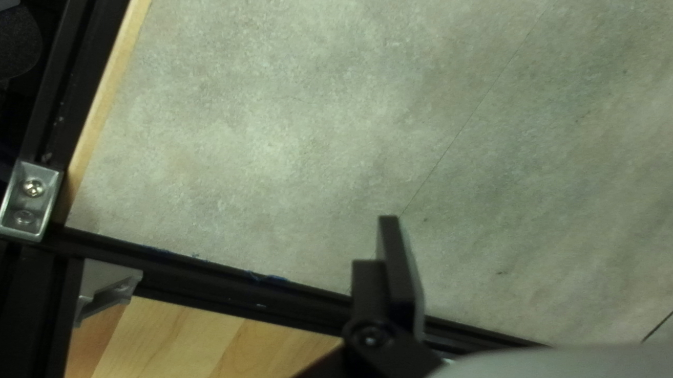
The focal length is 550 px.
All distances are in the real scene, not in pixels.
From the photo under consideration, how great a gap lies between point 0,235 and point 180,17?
0.412 feet

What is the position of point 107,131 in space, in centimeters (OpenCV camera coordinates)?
(-10.4, -2.6, 24.9)

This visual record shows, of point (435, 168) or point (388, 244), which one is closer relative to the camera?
point (388, 244)

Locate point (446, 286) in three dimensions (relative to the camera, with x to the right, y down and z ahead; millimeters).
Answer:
(76, 68, 373)

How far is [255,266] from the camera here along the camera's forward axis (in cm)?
31.7

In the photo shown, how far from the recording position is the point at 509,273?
1.262 feet

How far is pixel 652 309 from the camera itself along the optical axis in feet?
1.518

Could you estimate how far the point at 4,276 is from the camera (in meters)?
0.224

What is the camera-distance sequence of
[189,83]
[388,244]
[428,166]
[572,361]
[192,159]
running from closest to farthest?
[572,361], [388,244], [189,83], [192,159], [428,166]

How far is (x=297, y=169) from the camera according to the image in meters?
0.288

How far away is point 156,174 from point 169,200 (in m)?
0.016

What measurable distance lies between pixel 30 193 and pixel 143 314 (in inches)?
4.31

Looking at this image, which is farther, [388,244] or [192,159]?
[192,159]

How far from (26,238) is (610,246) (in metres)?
0.375

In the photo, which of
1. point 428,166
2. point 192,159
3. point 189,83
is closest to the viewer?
point 189,83

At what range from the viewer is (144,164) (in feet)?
0.863

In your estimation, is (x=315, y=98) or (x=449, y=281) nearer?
(x=315, y=98)

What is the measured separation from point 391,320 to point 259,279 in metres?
0.216

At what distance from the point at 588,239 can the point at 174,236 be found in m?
0.283

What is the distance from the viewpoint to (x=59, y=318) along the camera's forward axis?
8.77 inches

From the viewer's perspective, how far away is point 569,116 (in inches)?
12.62

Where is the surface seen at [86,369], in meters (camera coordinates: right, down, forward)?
(-0.156, 0.113, 0.333)

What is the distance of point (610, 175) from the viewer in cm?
35.7
